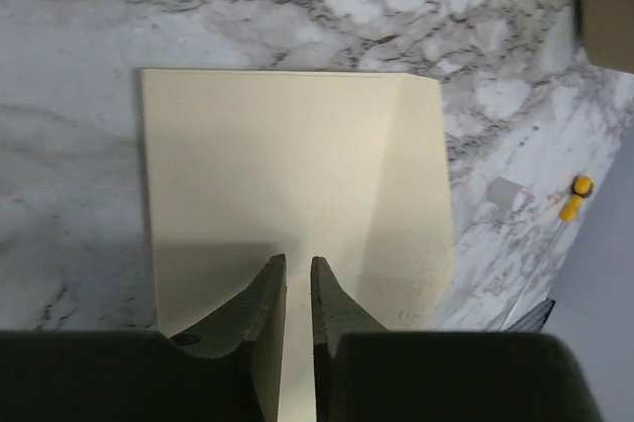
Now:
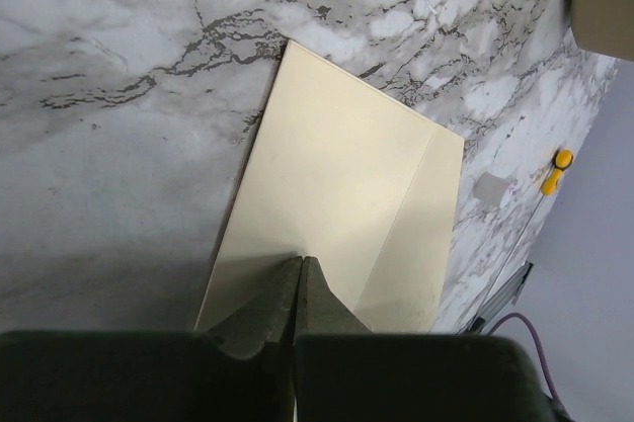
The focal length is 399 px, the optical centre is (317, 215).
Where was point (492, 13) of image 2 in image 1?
[501, 13]
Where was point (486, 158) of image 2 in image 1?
[500, 161]
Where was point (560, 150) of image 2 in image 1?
[579, 176]
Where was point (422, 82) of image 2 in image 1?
[434, 63]
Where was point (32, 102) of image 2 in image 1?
out of view
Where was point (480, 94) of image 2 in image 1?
[491, 91]
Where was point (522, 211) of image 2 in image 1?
[540, 234]
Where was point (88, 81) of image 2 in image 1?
out of view
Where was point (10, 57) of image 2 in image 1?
out of view
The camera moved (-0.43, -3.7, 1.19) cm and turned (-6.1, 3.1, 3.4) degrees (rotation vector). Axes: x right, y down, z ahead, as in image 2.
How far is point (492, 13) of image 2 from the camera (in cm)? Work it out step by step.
Match in image 1: (501, 13)
Lens distortion: small
With the camera's turn undone = (501, 13) rotated by (6.1, -3.1, -3.4) degrees = (472, -49)
Shift in y = -49 − 13 = -62 px
Pixels from centre = -49 − 215 = -264 px
Depth = (focal length × move down − pixels from centre × move ahead) ÷ shift = (399 × (-3.7) − (-264) × 1.19) ÷ (-62) = (-1476.3 − (-314.16)) ÷ (-62) = -1162.14 ÷ (-62) = 18.7 cm
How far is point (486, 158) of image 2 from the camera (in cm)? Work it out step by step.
Match in image 1: (500, 161)
Lens distortion: small
With the camera's turn undone = (500, 161) rotated by (6.1, -3.1, -3.4) degrees = (473, 109)
Shift in y = 109 − 158 = -49 px
Pixels from centre = 109 − 215 = -106 px
Depth = (focal length × move down − pixels from centre × move ahead) ÷ shift = (399 × (-3.7) − (-106) × 1.19) ÷ (-49) = (-1476.3 − (-126.14)) ÷ (-49) = -1350.16 ÷ (-49) = 27.6 cm
